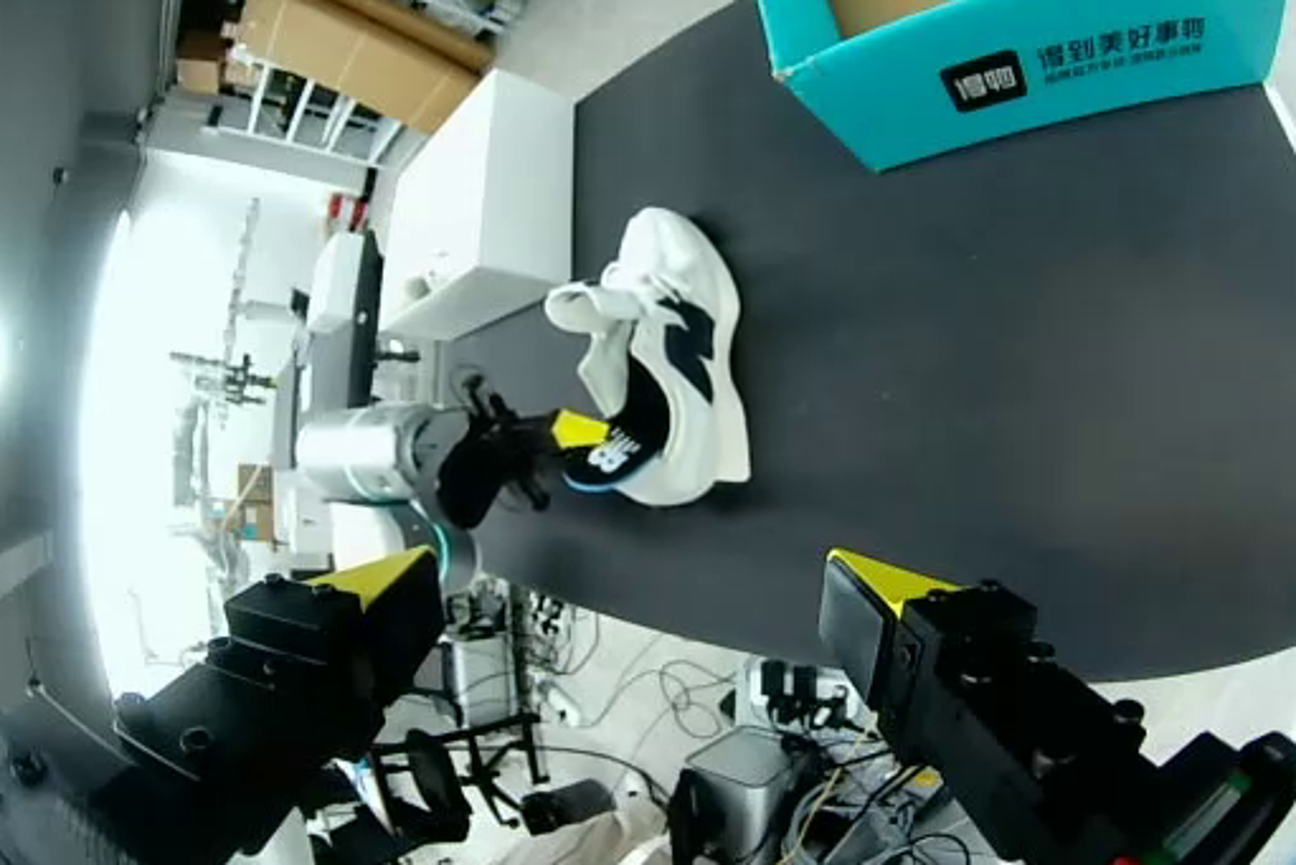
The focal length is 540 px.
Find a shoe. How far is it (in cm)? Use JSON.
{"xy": [663, 310], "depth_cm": 44.8}
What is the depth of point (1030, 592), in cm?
27.5
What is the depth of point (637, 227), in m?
0.517
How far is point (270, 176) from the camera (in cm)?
407.5
